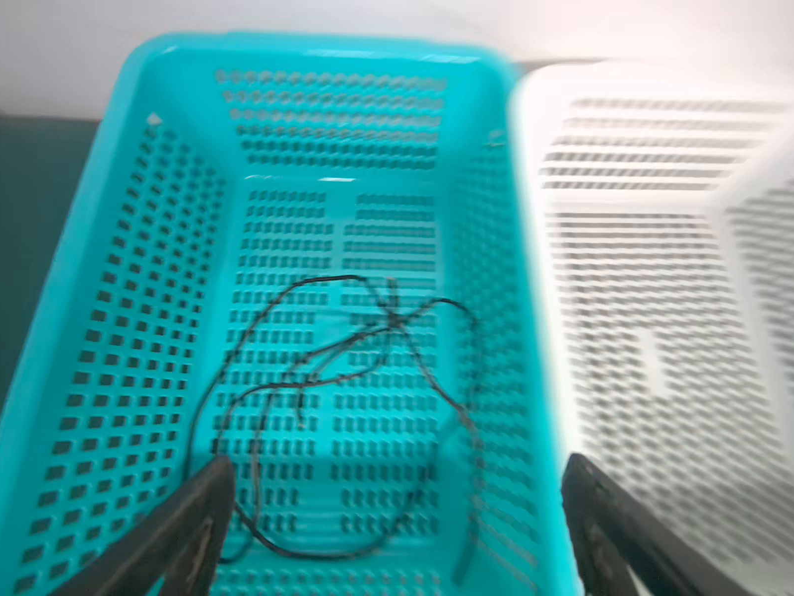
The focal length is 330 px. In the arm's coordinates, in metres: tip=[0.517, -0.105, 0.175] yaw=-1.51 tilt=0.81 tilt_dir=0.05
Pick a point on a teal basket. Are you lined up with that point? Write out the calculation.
Teal basket: pixel (80, 289)
Spot straight below the gripper: (390, 438)
Offset right in the picture ≈ -0.167 m
Offset up in the picture ≈ 0.076 m
Picture right, in the arm's axes = (cos(yaw), sin(yaw)) = (cos(-1.51), sin(-1.51)) = (0.061, -0.998)
Picture up, in the arm's axes = (-sin(yaw), cos(yaw)) = (0.998, 0.061)
Move = offset right × picture right + offset up × picture up = -0.167 × (0.061, -0.998) + 0.076 × (0.998, 0.061) = (0.066, 0.171) m
Target = tip + move = (0.517, -0.105) + (0.066, 0.171) = (0.583, 0.066) m
Distance to move = √(0.066² + 0.171²) = 0.183 m
Lined up (within 0.02 m)? 0.183 ≥ 0.02, so no
